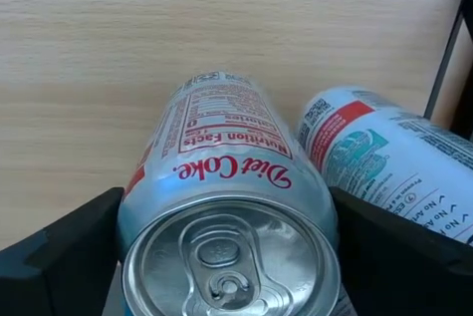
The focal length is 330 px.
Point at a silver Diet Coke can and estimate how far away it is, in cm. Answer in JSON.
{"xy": [225, 220], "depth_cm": 7.7}
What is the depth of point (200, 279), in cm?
8.2
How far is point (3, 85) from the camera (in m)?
0.189
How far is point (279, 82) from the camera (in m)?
0.197
